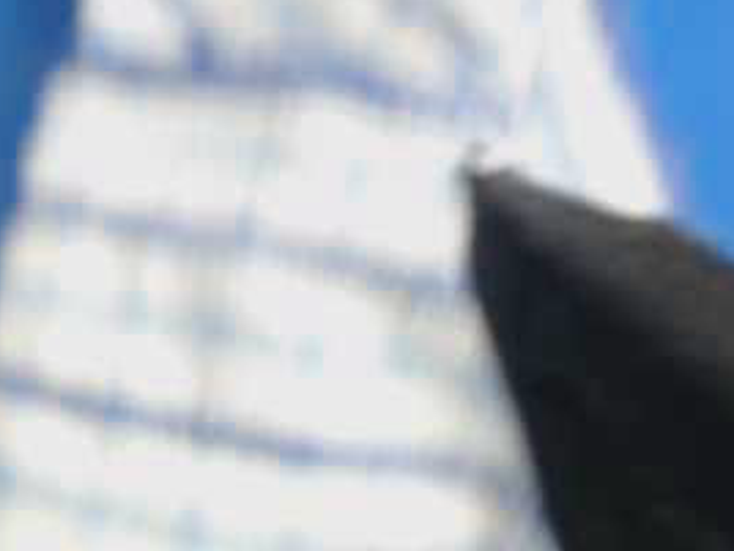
viewer distance to the spot at (288, 127) (cm) = 25.0
camera depth of the towel located at (302, 327) (cm) = 23.9
distance camera to the spot at (390, 146) (cm) = 25.1
camera range to the spot at (247, 338) (cm) = 23.7
the spot at (354, 412) camera range (cm) = 23.7
